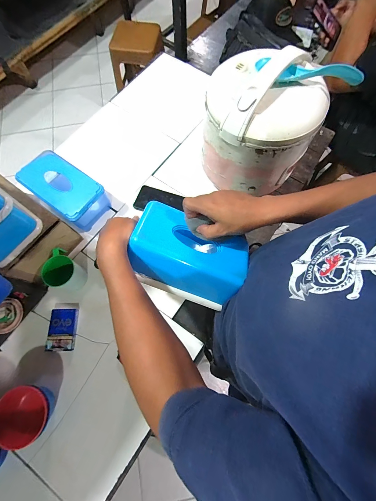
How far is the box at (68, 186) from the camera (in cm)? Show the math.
Endpoints: (29, 162), (101, 216)
Actual span ~ 24.0 cm
Span in the image = sqrt((101 - 29)**2 + (216 - 162)**2) = 90 px
Focal length ~ 230 px
Distance from the camera = focal length * actual span / span in the image = 230 * 24.0 / 90 = 61.3 cm
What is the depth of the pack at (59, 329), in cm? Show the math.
Endpoints: (65, 308), (59, 351)
Actual span ~ 10.3 cm
Span in the image = sqrt((65 - 59)**2 + (351 - 308)**2) = 43 px
Distance from the camera = focal length * actual span / span in the image = 230 * 10.3 / 43 = 55.1 cm
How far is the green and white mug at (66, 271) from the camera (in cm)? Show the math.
Endpoints: (49, 258), (81, 288)
Actual span ~ 10.6 cm
Span in the image = sqrt((81 - 49)**2 + (288 - 258)**2) = 44 px
Distance from the camera = focal length * actual span / span in the image = 230 * 10.6 / 44 = 55.4 cm
